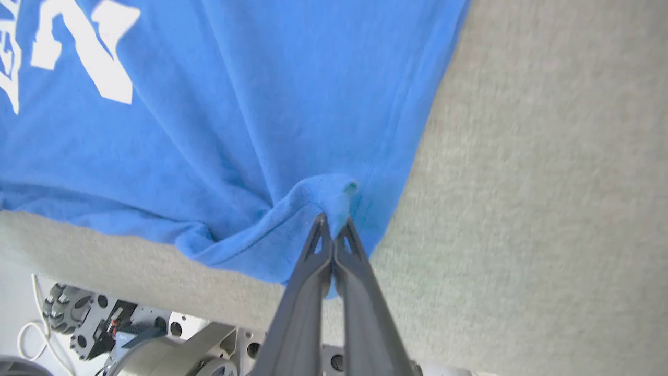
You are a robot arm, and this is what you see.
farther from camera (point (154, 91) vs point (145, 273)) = point (145, 273)
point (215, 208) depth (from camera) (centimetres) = 14
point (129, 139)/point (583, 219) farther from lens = point (129, 139)
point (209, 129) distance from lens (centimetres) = 13
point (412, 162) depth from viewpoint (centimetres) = 12
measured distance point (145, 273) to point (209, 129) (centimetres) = 12
